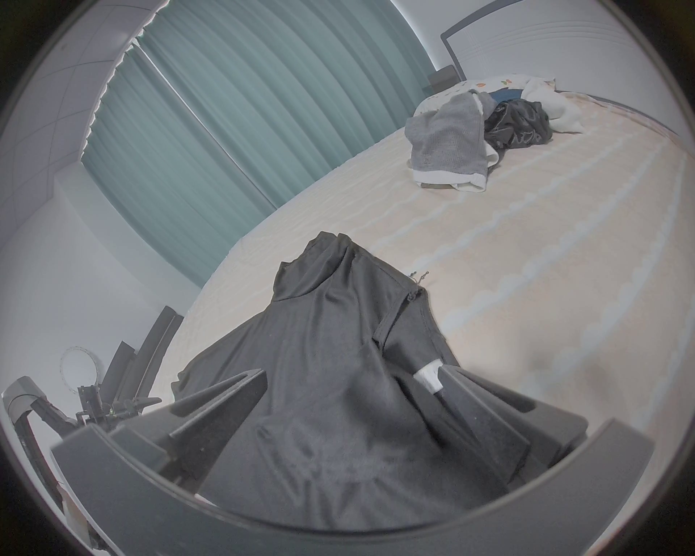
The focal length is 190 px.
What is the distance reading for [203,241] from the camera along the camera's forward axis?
1725mm

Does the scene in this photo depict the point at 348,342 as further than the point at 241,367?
No

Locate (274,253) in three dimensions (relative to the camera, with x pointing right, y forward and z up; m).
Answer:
(-0.216, 0.534, 0.072)

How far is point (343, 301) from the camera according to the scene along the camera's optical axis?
217 mm

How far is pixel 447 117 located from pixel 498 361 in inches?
13.87

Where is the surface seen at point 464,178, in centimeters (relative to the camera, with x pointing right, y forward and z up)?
(17.3, 23.2, 14.7)

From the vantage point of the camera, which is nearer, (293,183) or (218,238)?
(293,183)

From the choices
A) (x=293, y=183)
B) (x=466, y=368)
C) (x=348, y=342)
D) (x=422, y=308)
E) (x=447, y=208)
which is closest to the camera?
(x=466, y=368)

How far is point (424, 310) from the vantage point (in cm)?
16.0

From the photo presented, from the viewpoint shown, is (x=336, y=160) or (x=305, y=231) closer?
(x=305, y=231)

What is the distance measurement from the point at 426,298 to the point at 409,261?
61 mm

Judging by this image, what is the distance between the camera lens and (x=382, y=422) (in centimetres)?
10.8

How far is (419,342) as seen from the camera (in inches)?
5.73

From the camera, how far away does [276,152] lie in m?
1.248

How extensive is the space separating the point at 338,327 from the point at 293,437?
0.383 feet

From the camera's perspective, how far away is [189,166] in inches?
47.91

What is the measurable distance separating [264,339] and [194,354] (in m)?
0.374

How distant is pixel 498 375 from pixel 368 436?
0.321 feet

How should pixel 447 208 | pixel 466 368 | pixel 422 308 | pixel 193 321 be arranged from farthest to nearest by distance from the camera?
pixel 193 321, pixel 447 208, pixel 422 308, pixel 466 368

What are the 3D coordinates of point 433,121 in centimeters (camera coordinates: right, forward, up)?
(15.4, 25.9, 28.2)

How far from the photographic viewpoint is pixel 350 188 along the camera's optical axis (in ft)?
1.769

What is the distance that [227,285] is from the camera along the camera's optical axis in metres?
0.653

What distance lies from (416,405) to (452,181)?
291mm
